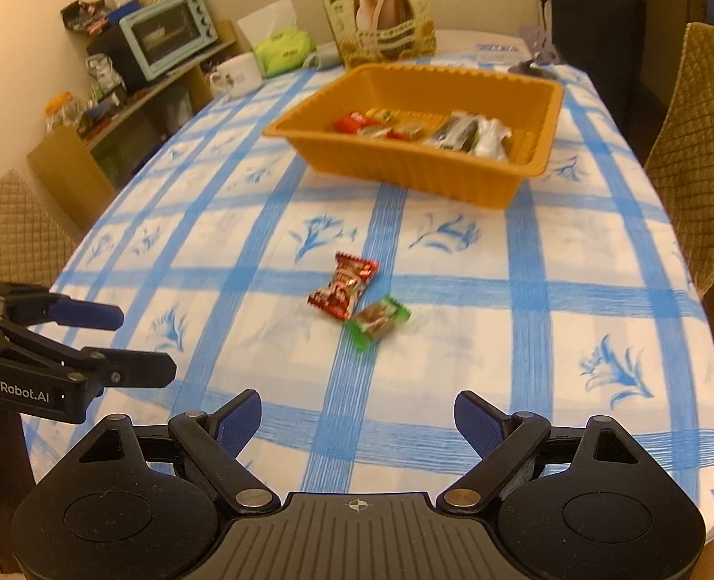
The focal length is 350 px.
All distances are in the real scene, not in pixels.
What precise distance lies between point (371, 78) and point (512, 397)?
429 mm

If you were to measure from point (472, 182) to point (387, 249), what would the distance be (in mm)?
90

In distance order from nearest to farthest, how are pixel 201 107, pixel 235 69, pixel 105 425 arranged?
pixel 105 425 → pixel 235 69 → pixel 201 107

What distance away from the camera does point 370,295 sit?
0.263m

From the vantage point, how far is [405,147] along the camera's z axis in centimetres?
26.2

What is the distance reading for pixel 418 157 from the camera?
0.277m

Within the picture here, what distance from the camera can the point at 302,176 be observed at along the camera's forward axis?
0.383 metres

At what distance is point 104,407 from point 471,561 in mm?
333

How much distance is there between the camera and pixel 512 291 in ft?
0.785

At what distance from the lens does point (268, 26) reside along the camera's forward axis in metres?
0.640

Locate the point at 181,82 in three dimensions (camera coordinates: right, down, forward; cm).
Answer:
(-69.2, -83.4, 110.8)

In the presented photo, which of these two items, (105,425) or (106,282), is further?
(106,282)

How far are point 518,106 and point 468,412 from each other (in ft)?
1.240

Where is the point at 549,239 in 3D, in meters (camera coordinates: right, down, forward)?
(0.157, -0.043, 0.259)

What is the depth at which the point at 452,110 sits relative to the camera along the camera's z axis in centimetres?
39.8

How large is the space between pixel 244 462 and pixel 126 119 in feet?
5.222

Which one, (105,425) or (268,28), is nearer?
(105,425)

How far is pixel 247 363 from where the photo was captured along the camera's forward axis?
25.0 cm

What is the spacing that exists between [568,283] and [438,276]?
0.102 metres

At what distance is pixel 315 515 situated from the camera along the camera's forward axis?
0.166 feet

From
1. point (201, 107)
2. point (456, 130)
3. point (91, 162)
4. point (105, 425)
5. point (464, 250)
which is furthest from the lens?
point (201, 107)

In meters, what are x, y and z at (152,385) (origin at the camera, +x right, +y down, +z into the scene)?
(-0.106, 0.048, 0.158)

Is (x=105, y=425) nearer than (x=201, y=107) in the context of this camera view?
Yes
